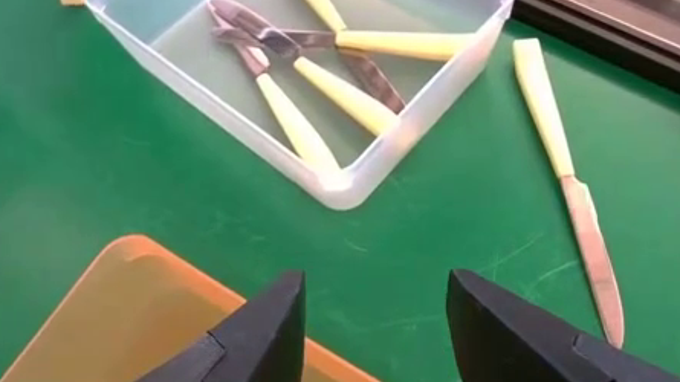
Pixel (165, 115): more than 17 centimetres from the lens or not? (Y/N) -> Y
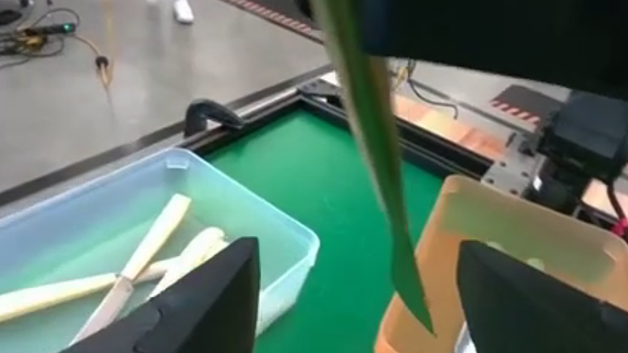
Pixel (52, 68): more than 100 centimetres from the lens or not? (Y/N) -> Y
